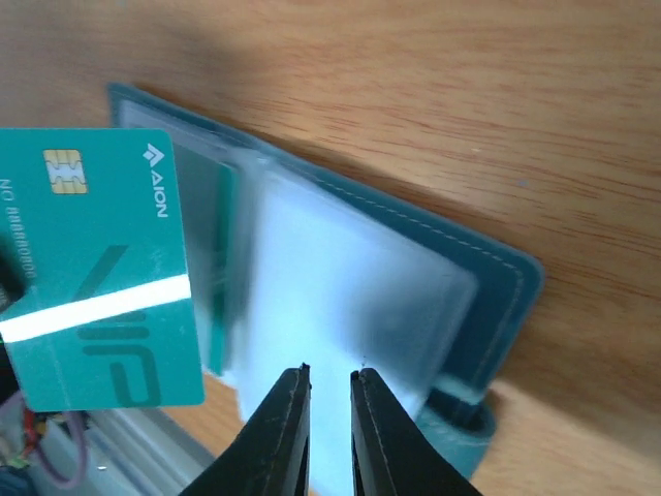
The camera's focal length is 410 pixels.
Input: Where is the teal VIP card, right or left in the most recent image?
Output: Left
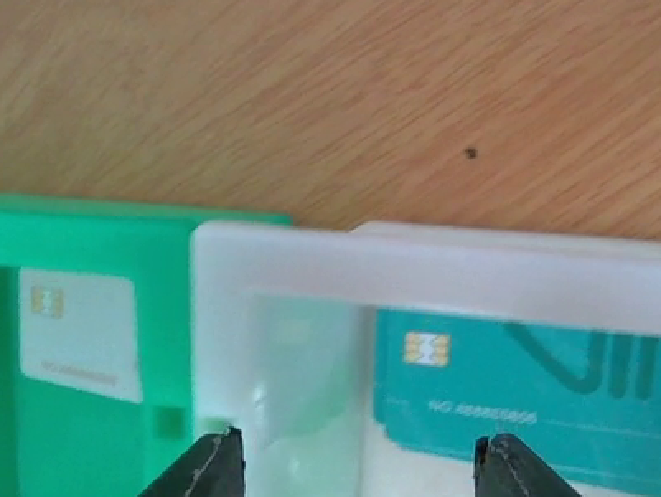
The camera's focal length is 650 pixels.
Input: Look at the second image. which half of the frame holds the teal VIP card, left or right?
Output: Right
